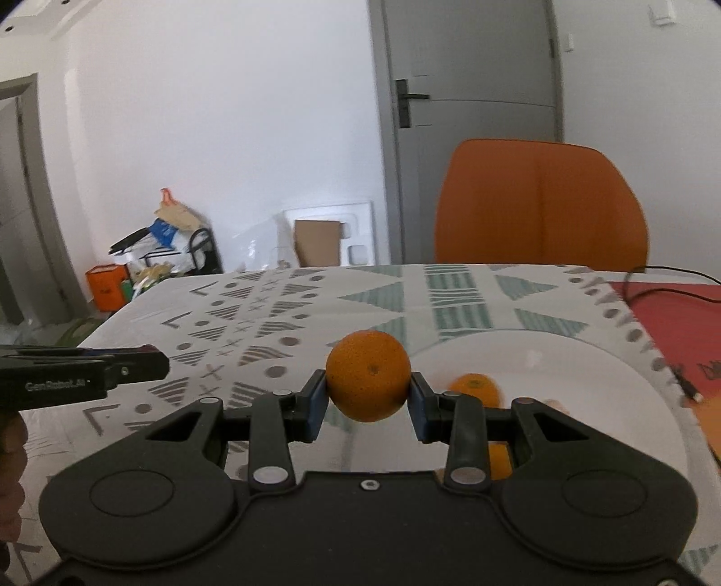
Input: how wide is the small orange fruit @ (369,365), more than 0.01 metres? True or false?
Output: True
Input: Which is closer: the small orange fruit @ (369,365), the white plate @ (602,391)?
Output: small orange fruit
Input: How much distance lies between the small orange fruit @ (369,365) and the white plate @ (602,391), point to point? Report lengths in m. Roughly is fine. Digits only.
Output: 0.18
